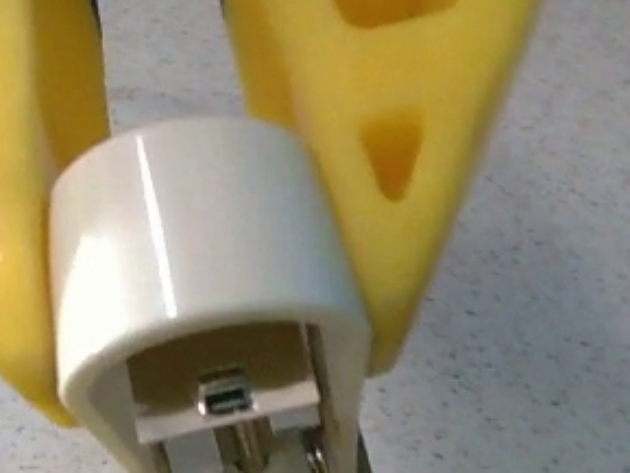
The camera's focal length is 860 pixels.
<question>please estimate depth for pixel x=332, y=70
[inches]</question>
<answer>2.5</answer>
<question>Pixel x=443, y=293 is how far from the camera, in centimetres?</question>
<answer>38.5</answer>
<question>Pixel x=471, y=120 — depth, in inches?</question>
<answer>2.6</answer>
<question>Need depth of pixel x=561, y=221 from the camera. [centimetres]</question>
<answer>43.1</answer>
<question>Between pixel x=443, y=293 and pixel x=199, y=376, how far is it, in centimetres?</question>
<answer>32.7</answer>
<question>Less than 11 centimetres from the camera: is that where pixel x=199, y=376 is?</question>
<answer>yes</answer>
